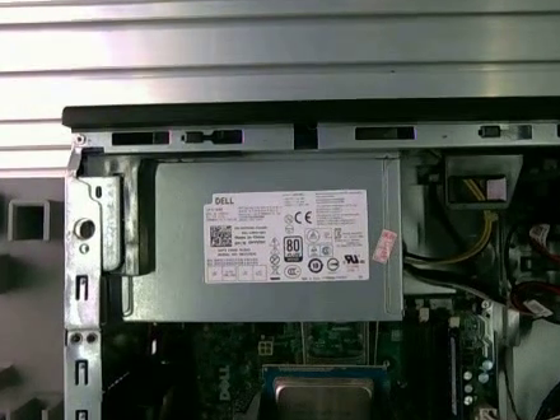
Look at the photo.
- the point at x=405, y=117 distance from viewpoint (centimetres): 22.5
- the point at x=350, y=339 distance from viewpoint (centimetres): 37.5
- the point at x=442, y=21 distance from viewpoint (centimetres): 39.6
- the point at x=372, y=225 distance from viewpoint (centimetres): 23.7
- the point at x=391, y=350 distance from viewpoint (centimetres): 37.2
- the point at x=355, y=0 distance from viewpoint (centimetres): 40.0
